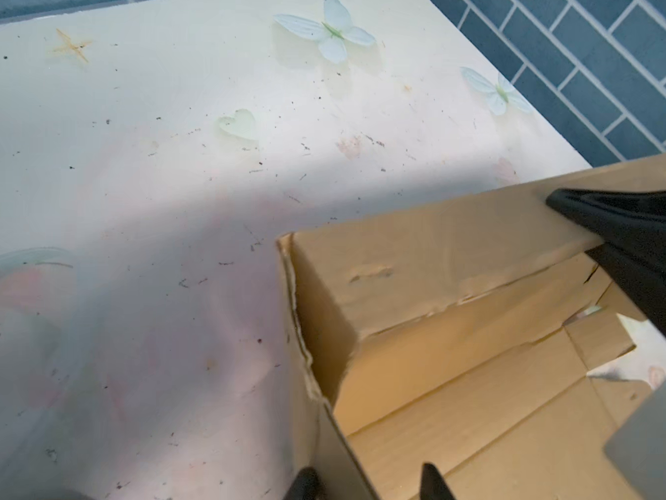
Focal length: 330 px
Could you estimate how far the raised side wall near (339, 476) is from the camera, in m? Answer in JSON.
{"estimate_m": 0.07}
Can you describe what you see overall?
An open, worn cardboard box sits on a pale surface decorated with butterflies and a heart, with small dark specks scattered over it. Black gripper parts reach in from the right and bottom edges of the view. A blue area with a white-lined brick pattern is visible in the upper right corner.
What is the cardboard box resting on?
The cardboard box is resting on a pale surface with printed decorations.
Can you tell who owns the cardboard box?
No, I can't tell.
